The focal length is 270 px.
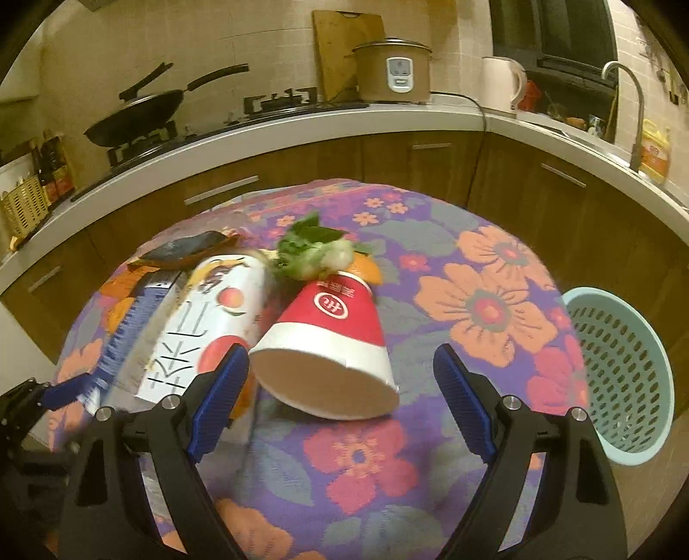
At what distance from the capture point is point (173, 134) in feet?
1.793

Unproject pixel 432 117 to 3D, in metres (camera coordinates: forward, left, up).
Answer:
(0.529, -0.213, 0.394)

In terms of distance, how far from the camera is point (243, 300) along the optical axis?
0.151 metres

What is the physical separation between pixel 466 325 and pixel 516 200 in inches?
27.40

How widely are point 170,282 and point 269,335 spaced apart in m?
0.108

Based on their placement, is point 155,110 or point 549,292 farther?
point 155,110

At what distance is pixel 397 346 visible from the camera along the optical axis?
183 millimetres

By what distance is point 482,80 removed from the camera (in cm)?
68.2

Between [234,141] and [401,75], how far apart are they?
0.598 meters

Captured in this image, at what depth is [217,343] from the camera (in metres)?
0.125

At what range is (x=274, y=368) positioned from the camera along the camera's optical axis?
0.391 feet

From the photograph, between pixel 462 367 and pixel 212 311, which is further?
pixel 212 311

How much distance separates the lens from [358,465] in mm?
123

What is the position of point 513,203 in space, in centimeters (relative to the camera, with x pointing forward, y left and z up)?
(67.4, -52.5, 23.7)

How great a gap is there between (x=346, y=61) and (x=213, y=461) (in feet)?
3.929

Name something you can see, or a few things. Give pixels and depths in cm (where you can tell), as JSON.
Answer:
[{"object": "toppled cup", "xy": [329, 343], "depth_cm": 11.7}, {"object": "counter", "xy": [486, 302], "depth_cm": 20.4}, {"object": "basket", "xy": [621, 380]}]

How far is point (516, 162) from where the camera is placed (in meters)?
0.601

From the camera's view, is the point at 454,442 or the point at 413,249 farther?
the point at 413,249
